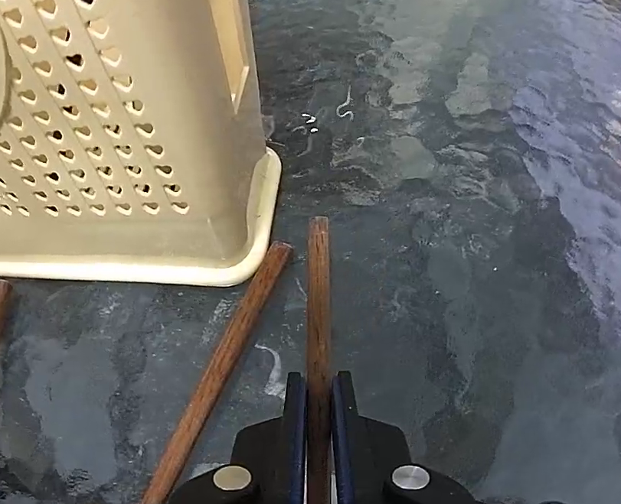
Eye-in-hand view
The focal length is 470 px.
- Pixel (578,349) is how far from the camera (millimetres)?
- 130 millimetres.
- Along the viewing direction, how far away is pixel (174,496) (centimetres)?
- 6.9 centimetres.
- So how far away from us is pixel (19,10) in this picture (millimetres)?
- 69 millimetres.
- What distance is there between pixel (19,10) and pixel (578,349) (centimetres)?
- 17.2 centimetres.
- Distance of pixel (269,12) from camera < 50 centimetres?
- Yes.
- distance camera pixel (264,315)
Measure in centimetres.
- 14.8 centimetres.
